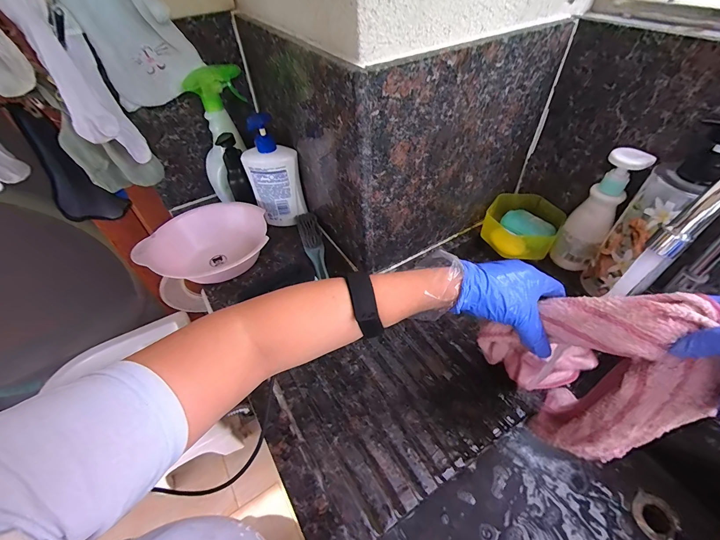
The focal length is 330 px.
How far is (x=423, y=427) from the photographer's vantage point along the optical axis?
397 millimetres

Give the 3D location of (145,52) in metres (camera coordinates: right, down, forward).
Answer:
(-0.321, -0.326, 0.497)

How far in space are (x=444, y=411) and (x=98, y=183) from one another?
677 mm

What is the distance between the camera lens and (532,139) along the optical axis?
533 mm

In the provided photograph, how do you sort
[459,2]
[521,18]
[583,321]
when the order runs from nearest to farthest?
[583,321]
[459,2]
[521,18]

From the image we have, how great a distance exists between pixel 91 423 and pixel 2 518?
46mm

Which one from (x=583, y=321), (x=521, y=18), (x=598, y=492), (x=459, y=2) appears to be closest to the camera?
(x=583, y=321)

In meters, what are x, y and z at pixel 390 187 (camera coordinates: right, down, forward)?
(0.039, -0.108, 0.431)

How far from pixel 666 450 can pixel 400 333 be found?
45.6cm

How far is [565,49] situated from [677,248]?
331 mm

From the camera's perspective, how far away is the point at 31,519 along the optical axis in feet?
0.51

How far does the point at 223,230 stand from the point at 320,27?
354 mm

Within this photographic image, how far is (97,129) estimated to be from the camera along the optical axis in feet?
1.39

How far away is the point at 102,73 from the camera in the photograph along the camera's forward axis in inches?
18.59

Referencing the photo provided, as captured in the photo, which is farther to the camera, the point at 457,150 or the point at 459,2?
the point at 457,150

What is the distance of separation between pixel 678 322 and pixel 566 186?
1.091 feet

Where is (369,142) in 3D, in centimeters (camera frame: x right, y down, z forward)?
(1.1, -14.2, 37.0)

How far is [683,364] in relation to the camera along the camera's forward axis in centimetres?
25.8

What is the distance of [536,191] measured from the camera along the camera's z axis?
575 mm

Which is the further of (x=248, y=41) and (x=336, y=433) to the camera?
(x=248, y=41)

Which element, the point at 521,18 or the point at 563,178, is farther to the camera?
the point at 563,178

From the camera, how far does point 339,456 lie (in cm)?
36.4

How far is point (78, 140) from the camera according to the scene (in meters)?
0.52
